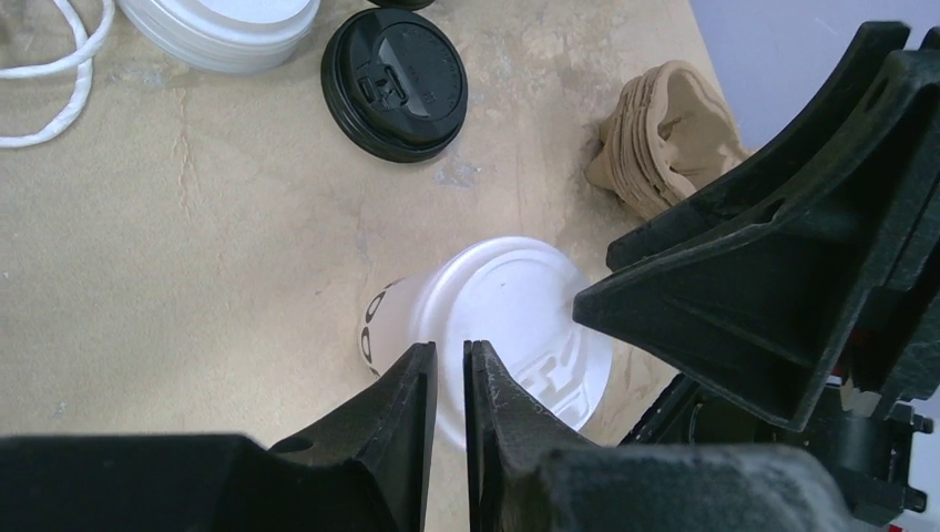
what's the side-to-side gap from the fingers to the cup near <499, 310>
Right 0.6 in
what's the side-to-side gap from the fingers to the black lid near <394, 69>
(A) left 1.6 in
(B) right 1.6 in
A
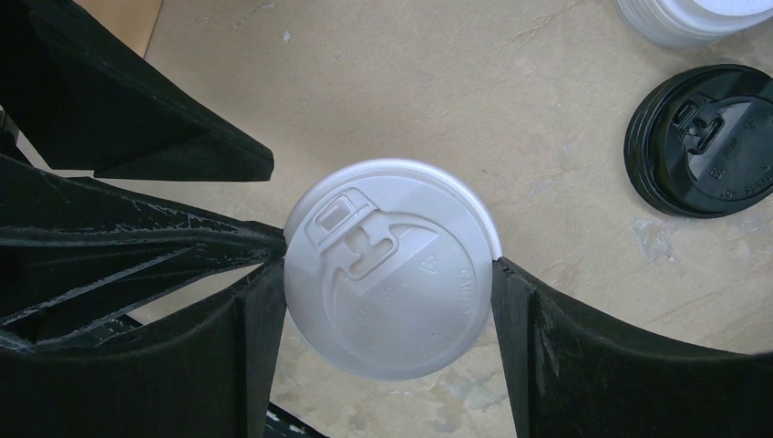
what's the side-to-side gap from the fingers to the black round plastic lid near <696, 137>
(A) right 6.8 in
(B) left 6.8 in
A
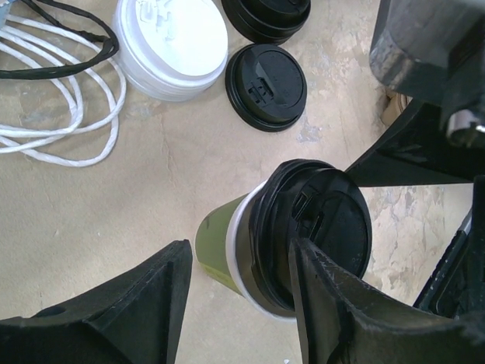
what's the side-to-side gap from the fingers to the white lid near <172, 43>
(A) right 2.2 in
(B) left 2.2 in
B
